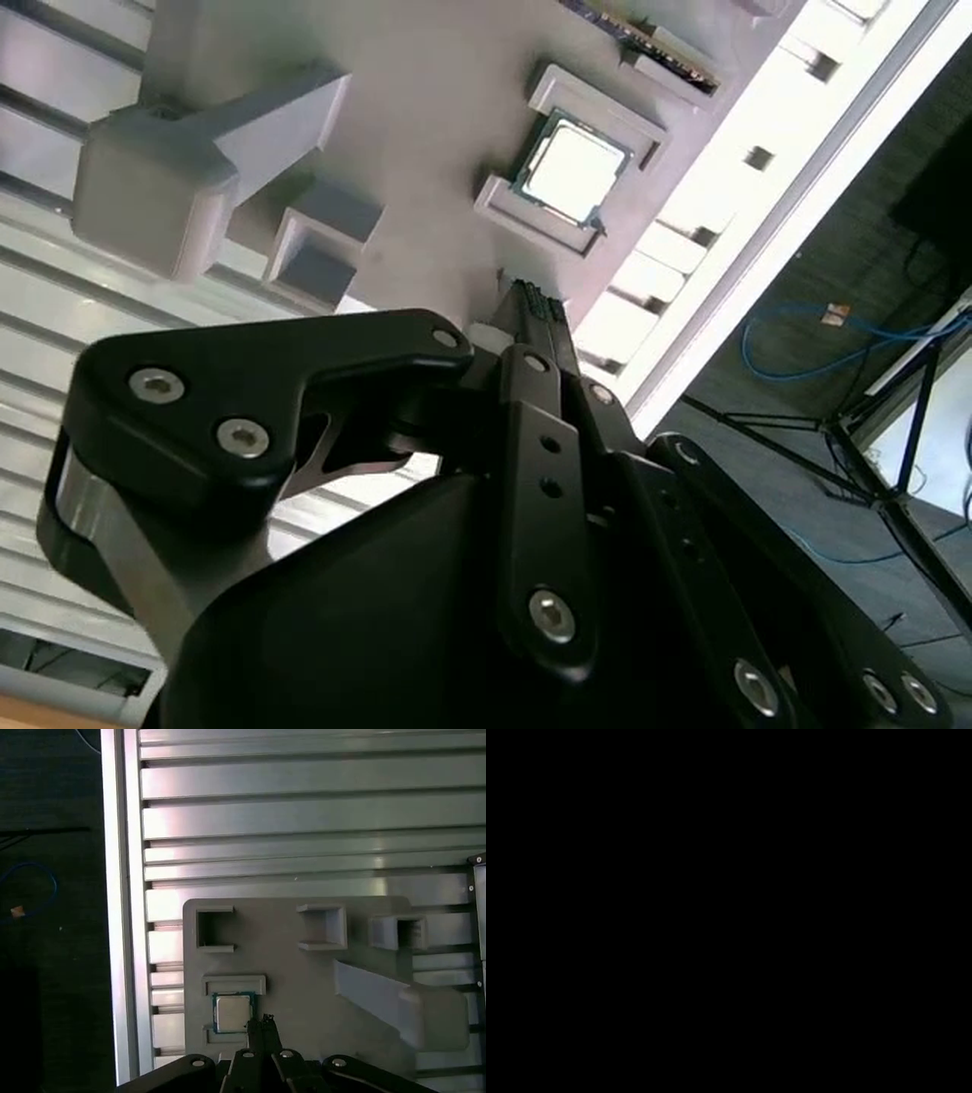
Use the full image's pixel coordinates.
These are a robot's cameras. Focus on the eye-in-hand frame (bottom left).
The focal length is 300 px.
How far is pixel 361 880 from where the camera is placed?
29.5 centimetres

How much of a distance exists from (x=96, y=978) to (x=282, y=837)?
105.3 centimetres

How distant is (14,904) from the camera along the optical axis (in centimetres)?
112.5

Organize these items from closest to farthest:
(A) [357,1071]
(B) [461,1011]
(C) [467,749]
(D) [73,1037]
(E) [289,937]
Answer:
(A) [357,1071] < (B) [461,1011] < (E) [289,937] < (C) [467,749] < (D) [73,1037]

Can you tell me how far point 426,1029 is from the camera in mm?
144

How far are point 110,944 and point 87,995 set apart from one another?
97.7 centimetres

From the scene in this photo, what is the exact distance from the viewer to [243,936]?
28.4 centimetres

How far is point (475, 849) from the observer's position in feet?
0.984

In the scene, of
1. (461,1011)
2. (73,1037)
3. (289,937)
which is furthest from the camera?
(73,1037)

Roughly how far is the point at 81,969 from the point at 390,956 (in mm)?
1125

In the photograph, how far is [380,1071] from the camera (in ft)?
0.323

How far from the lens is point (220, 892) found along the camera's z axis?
0.957 feet

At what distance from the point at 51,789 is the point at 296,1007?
1.296m

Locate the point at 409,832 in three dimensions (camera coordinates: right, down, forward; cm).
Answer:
(16.6, -7.9, 30.0)

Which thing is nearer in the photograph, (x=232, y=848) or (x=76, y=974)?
(x=232, y=848)

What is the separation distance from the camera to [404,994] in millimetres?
155

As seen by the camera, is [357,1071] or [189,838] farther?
[189,838]

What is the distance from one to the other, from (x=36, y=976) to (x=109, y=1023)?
32.5 cm

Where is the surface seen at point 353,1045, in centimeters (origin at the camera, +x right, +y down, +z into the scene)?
(10.5, 12.7, 28.2)

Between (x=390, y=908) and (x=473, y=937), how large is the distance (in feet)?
0.297

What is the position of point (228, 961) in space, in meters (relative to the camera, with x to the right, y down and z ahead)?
(-0.014, 0.047, 0.282)

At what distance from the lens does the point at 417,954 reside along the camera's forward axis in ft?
0.966
